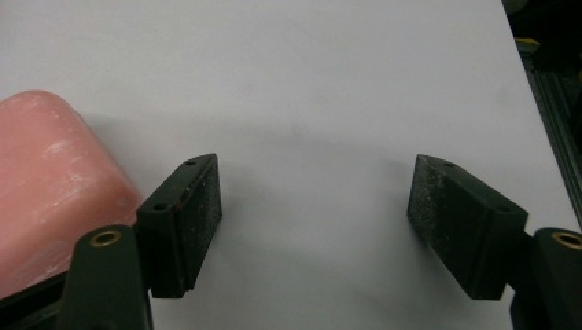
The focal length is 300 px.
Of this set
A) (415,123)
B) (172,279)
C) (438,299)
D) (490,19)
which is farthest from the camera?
(490,19)

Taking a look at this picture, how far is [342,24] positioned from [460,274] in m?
0.129

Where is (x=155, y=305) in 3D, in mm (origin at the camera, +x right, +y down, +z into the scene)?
(-39, 41, 85)

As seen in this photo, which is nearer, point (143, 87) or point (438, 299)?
point (438, 299)

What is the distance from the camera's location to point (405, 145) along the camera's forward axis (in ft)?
0.394

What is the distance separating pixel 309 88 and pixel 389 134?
1.56 inches

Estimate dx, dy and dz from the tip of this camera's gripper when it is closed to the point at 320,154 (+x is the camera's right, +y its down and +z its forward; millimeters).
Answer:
(3, -10, 5)

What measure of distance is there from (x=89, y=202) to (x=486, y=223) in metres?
0.097

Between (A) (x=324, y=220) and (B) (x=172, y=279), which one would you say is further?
(A) (x=324, y=220)

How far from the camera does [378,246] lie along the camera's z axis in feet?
0.333

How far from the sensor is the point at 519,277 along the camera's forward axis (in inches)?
2.49

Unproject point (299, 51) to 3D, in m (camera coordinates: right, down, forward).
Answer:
(0.005, -0.054, 0.143)

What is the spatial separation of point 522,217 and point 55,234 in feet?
0.362

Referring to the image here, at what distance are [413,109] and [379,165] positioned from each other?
1.31 inches

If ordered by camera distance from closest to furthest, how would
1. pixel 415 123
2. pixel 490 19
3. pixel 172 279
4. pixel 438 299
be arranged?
pixel 172 279 → pixel 438 299 → pixel 415 123 → pixel 490 19

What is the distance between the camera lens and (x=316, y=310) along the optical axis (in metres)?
0.092

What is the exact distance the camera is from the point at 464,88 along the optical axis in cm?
13.5

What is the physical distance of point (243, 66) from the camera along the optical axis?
5.43 inches

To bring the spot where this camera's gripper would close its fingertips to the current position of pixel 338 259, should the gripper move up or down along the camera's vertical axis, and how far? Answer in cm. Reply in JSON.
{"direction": "down", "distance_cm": 2.5}

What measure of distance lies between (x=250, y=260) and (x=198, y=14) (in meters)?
0.128

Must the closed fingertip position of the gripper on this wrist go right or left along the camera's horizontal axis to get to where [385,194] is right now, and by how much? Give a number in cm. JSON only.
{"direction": "right", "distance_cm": 2.6}

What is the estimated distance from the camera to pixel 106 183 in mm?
82

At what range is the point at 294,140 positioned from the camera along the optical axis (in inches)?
4.72

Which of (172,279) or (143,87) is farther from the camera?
(143,87)

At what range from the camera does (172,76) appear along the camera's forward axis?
5.30 inches

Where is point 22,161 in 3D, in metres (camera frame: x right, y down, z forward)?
(-0.073, -0.001, 0.081)

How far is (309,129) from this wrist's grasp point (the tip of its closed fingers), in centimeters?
2.3
